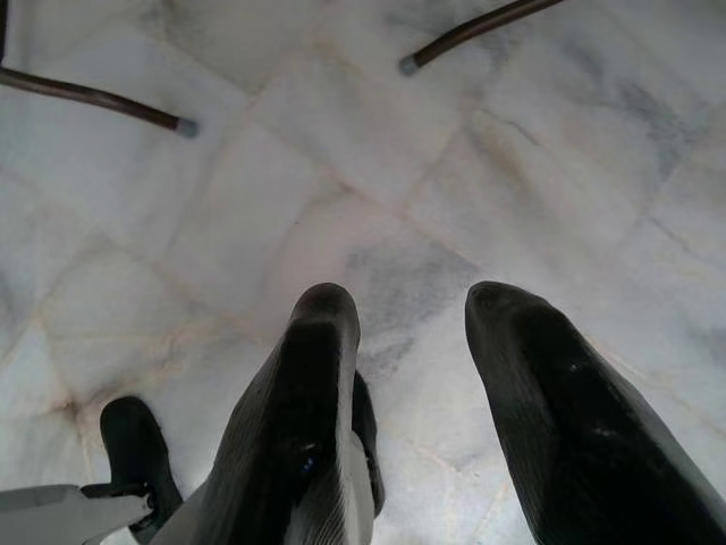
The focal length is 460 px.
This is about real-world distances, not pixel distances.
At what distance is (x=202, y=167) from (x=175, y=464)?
16.61 inches

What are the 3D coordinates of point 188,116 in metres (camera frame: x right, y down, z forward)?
(-0.261, -0.233, 0.685)

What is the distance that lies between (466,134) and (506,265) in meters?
0.198

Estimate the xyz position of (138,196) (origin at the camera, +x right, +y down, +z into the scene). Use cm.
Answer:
(-33.0, -11.0, 67.3)

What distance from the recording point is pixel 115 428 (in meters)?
0.616

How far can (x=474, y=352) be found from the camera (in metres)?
0.101

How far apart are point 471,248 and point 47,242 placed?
61.8 centimetres

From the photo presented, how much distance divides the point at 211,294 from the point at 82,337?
7.67 inches

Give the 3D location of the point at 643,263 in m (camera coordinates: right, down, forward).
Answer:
(0.395, -0.011, 0.638)

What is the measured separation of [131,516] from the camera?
1.724ft

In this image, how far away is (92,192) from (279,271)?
30.9 centimetres

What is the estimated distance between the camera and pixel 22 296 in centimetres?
66.2

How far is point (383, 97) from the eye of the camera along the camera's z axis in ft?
2.214

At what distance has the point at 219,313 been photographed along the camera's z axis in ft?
2.128

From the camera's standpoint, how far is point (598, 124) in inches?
26.09

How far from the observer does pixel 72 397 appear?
2.106 feet

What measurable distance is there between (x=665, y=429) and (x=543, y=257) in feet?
2.025

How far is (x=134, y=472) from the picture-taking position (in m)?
0.594
